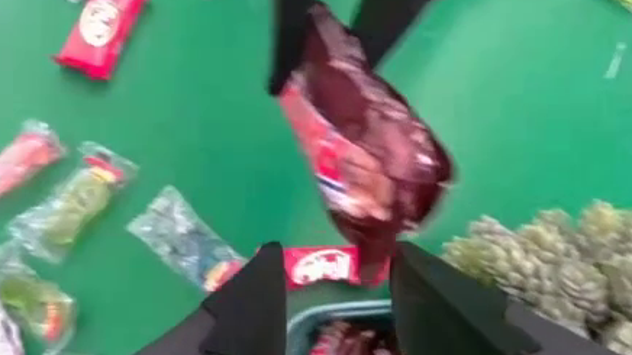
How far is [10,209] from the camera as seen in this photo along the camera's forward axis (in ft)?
0.89

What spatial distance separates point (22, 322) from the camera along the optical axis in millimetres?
254

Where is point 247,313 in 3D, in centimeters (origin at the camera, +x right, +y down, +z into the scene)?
(-1.0, 2.0, 6.9)

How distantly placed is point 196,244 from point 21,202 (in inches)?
4.32

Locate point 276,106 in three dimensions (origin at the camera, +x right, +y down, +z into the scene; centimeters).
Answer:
(-2.8, -4.9, 32.5)

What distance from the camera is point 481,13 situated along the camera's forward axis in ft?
1.25

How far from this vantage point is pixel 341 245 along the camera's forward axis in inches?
11.98

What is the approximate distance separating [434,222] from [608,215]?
11.3 centimetres

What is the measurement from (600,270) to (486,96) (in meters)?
0.18

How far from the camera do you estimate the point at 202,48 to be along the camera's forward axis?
329 millimetres

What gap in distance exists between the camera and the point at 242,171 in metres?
0.31

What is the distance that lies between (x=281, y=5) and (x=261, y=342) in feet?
0.30

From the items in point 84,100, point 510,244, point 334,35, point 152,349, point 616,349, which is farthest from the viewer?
point 84,100

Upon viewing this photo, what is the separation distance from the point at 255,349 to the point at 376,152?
2.45 inches

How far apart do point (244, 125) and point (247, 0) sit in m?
0.10

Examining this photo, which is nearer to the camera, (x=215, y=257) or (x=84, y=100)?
(x=215, y=257)

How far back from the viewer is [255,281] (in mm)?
81

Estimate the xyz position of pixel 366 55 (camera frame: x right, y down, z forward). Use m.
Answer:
(0.014, -0.035, 0.137)

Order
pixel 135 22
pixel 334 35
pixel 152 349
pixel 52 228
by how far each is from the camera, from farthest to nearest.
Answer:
pixel 135 22
pixel 52 228
pixel 334 35
pixel 152 349

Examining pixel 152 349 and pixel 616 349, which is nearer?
pixel 152 349

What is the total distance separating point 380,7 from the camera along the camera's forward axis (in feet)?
0.45

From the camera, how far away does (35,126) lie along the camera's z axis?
0.955 feet

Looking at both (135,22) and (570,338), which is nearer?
(570,338)
